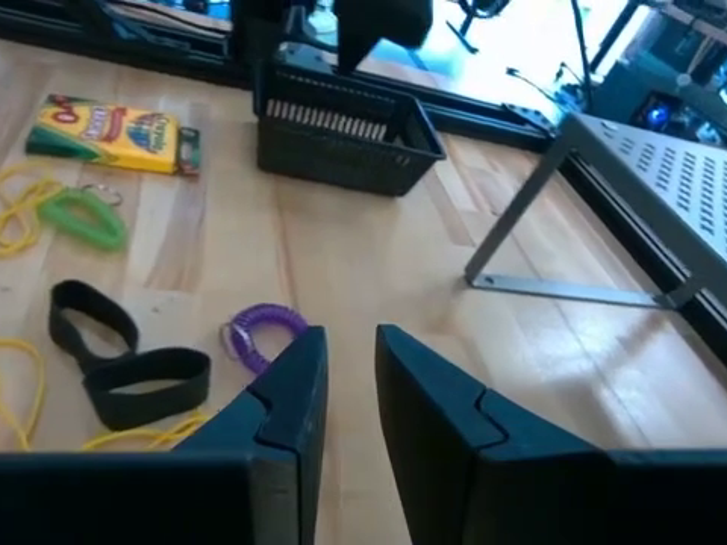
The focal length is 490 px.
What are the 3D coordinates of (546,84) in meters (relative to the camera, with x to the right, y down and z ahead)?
(1.318, -1.377, 3.732)

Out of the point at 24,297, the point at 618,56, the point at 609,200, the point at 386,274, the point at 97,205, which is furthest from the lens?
the point at 618,56

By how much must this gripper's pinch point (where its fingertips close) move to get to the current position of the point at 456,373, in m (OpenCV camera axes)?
(0.016, -0.001, -0.026)

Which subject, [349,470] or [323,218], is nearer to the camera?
[349,470]

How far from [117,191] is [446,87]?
0.452 metres

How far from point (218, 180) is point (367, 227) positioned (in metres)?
0.118

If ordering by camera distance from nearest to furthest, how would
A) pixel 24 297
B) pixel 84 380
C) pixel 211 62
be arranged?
pixel 84 380 → pixel 24 297 → pixel 211 62

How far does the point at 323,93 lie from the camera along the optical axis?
1.510 feet

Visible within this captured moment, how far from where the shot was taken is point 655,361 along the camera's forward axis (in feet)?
1.273

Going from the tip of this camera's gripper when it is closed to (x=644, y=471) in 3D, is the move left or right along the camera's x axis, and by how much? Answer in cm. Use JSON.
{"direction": "right", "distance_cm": 2.1}

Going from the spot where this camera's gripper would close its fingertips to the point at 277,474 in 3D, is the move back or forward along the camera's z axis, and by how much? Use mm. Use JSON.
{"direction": "back", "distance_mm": 66}

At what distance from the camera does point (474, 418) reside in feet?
0.222

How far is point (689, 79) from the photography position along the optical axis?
9.896 feet

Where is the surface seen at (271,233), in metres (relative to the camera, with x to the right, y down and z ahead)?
(-0.064, -0.027, 0.340)

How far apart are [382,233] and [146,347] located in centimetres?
20.1

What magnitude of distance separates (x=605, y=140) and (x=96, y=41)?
16.48 inches

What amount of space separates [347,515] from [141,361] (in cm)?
11.6

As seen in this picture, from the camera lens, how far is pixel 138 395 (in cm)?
20.2

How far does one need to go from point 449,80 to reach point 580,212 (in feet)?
0.814

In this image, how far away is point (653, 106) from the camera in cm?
297.9

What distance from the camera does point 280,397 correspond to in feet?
0.233

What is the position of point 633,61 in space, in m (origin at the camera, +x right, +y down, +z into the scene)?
(1.619, -1.275, 3.128)

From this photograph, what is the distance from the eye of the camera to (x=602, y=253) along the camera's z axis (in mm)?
486

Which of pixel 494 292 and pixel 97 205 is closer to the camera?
pixel 97 205

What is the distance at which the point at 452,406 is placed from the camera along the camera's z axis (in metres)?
0.071

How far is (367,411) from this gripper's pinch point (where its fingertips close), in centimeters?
16.3

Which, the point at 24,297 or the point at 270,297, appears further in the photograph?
the point at 270,297
